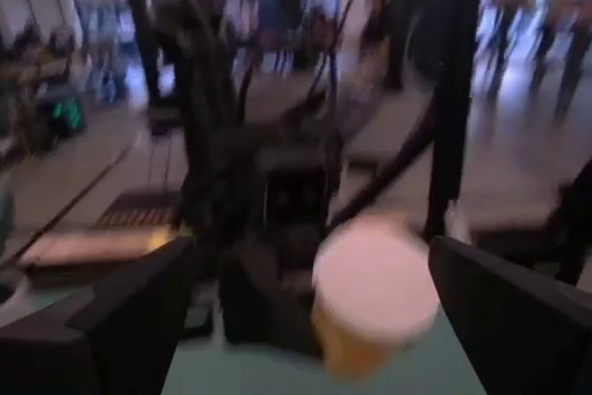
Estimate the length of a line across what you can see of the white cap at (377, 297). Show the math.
Real size: about 4.2 cm
Edges: (361, 222), (387, 343)
Apparent size = sqrt((387 - 361)^2 + (343 - 222)^2) = 124 px
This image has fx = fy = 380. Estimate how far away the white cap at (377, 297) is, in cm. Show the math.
Distance from the camera = focal length * real size / apparent size = 380 * 4.2 / 124 = 12.9 cm
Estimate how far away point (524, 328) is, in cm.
7.1
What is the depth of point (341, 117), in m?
1.06
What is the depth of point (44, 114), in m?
3.86
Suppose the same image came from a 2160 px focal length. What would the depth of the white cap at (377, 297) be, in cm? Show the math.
Distance from the camera = focal length * real size / apparent size = 2160 * 4.2 / 124 = 73.2 cm
